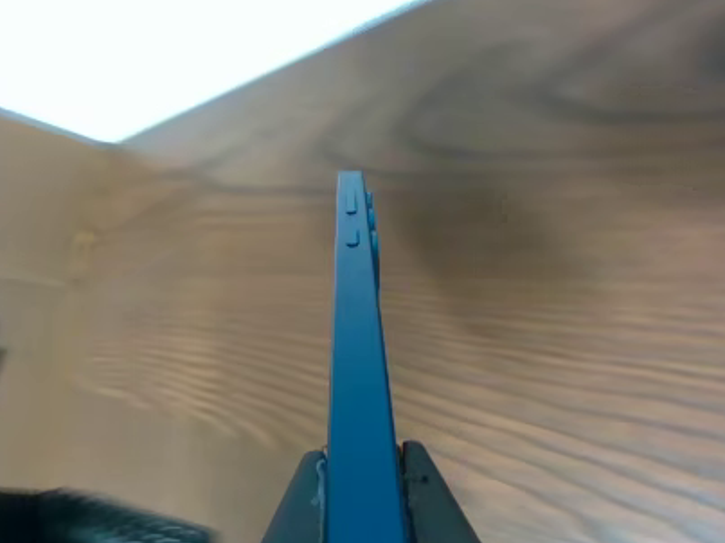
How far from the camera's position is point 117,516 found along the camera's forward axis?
0.198 metres

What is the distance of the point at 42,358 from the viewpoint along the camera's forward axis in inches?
31.69

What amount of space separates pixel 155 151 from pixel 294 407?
424 mm

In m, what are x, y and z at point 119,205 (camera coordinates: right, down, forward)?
(-0.325, -0.088, 0.774)

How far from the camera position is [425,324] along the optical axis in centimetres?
38.3

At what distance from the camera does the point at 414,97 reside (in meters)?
0.428

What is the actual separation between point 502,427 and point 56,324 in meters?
0.710

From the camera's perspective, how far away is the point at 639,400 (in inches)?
11.18

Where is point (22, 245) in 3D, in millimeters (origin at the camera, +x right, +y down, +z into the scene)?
(-468, -36, 787)

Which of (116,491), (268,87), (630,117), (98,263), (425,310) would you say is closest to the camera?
(630,117)

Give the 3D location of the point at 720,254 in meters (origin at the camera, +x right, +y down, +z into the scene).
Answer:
(0.165, -0.008, 0.272)

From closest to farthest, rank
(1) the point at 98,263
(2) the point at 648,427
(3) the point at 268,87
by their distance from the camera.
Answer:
(2) the point at 648,427
(3) the point at 268,87
(1) the point at 98,263

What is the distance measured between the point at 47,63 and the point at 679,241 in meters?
0.639

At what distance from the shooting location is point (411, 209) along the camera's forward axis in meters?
0.411

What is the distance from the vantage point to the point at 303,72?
532 mm

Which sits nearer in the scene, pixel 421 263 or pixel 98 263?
pixel 421 263

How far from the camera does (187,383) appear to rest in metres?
0.573

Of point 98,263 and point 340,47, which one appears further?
point 98,263

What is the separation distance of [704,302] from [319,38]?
37.8 cm

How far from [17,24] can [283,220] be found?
1.076 ft

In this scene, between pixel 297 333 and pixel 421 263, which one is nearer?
pixel 421 263

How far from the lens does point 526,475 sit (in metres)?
0.315

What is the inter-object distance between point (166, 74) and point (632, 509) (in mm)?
573
